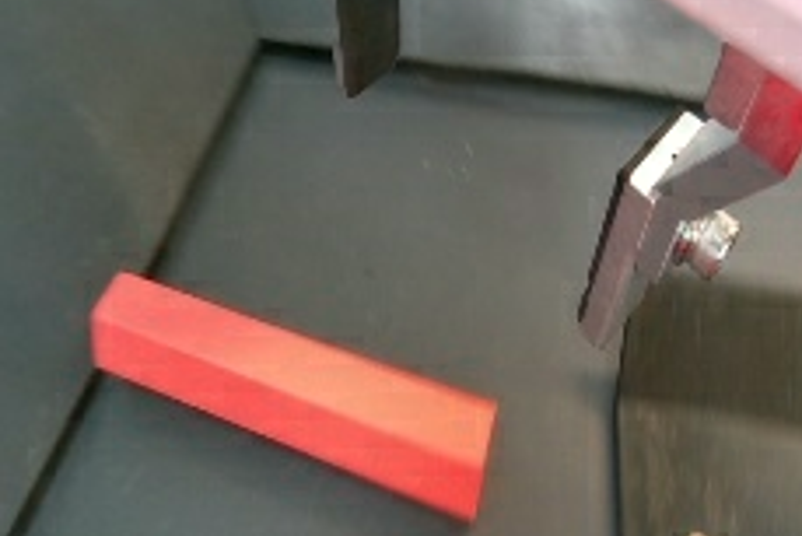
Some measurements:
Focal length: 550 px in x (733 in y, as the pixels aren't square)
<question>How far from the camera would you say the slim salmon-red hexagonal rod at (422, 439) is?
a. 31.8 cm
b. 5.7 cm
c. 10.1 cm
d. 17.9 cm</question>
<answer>d</answer>
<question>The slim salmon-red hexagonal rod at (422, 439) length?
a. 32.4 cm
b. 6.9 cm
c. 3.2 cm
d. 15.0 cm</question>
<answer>d</answer>
